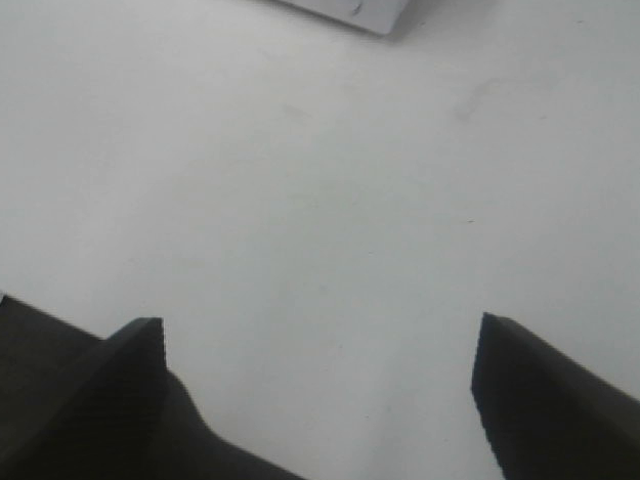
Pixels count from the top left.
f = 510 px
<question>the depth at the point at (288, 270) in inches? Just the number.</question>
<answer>15.4</answer>
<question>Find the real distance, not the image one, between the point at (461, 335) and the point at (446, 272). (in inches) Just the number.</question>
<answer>1.9</answer>
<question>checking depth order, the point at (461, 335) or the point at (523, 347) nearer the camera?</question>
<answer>point at (523, 347)</answer>
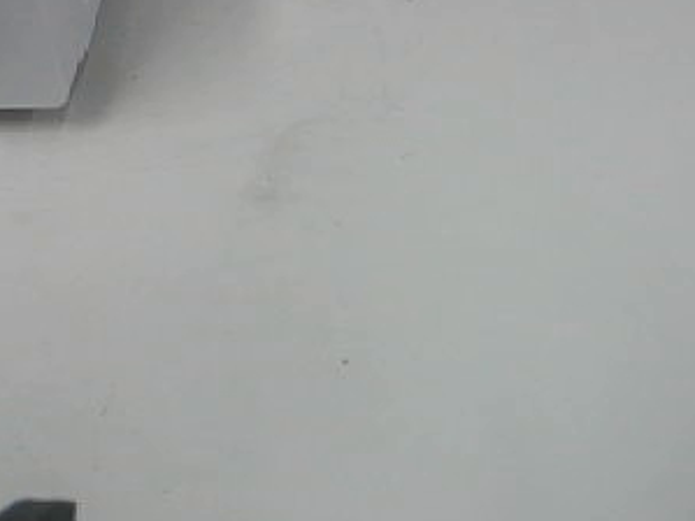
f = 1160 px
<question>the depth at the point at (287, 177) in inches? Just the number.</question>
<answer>20.5</answer>
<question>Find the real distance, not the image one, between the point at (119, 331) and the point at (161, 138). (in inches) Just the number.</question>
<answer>4.4</answer>
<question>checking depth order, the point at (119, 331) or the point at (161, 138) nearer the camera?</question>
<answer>point at (119, 331)</answer>
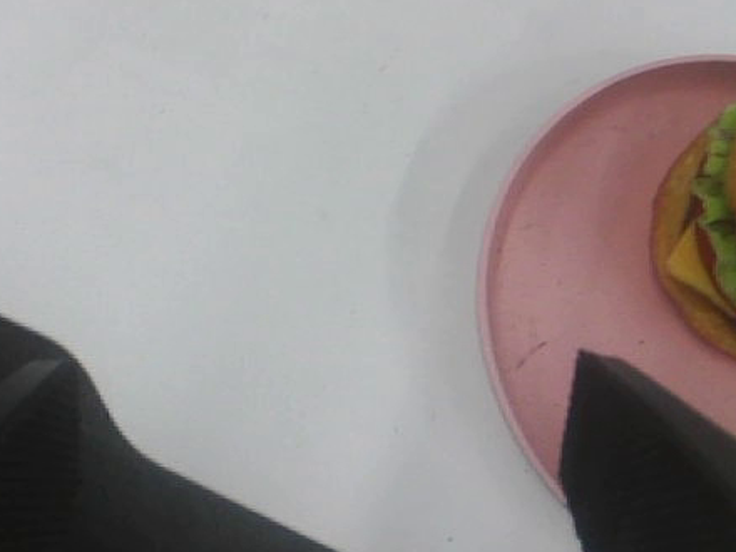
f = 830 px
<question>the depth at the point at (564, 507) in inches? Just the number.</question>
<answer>13.4</answer>
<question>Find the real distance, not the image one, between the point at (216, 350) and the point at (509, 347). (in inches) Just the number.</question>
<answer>4.7</answer>
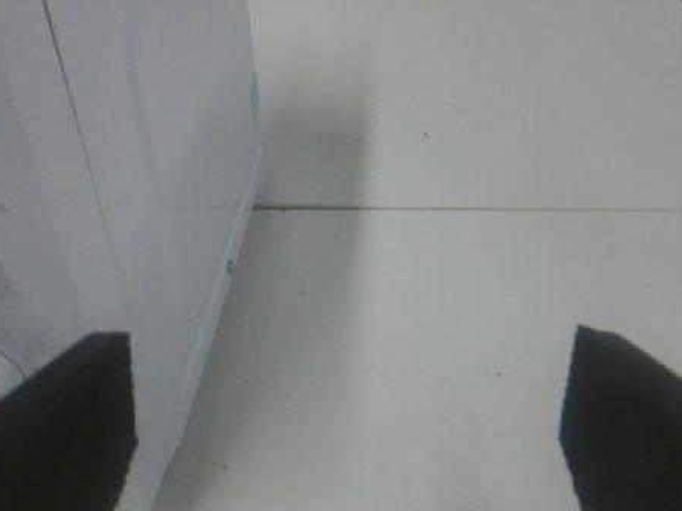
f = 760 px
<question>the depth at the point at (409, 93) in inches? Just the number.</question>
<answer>26.7</answer>
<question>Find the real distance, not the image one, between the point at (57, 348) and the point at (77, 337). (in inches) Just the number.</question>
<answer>0.4</answer>
